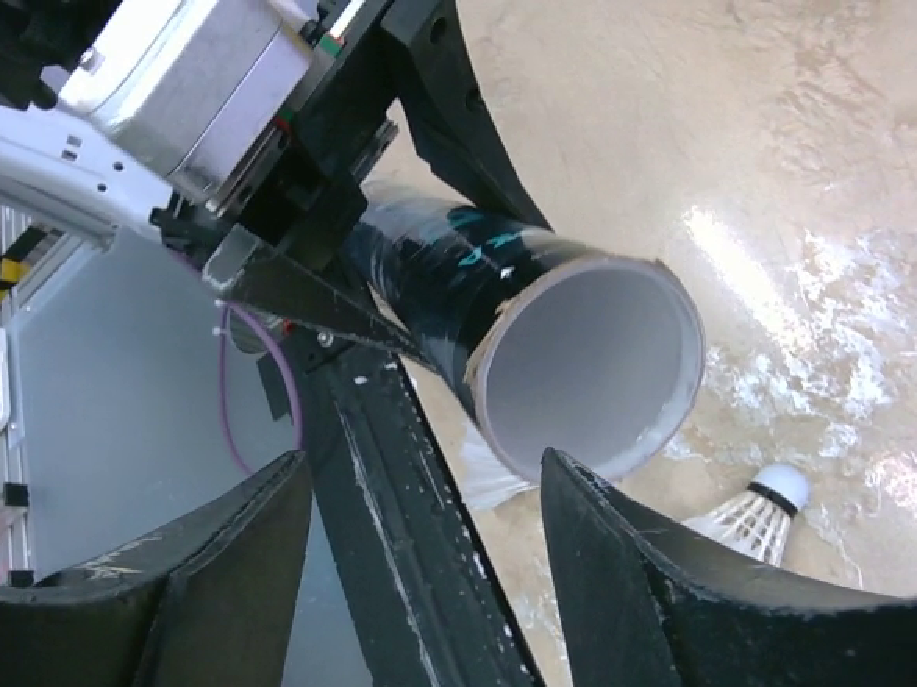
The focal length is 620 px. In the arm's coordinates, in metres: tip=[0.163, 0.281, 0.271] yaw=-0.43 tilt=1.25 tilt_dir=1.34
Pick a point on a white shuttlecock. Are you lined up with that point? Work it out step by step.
White shuttlecock: at (752, 523)
Where the gripper would land, going straight down: (655, 531)
Gap right in the picture ~ 0.053 m
Gap up in the picture ~ -0.001 m
Picture right, in the arm's axes = (cos(yaw), sin(yaw)) = (cos(-0.43), sin(-0.43)) = (0.909, -0.417)
Picture up, in the arm's axes = (-sin(yaw), cos(yaw)) = (0.417, 0.909)
Move = gap right * picture right + gap up * picture up = 0.053 * (0.909, -0.417) + (-0.001) * (0.417, 0.909) = (0.048, -0.023) m
New position = tip + move = (0.163, 0.281) + (0.048, -0.023) = (0.211, 0.258) m
Distance to move = sqrt(0.048**2 + (-0.023)**2) = 0.053 m
Lined up (within 0.02 m)? 0.053 >= 0.02, so no
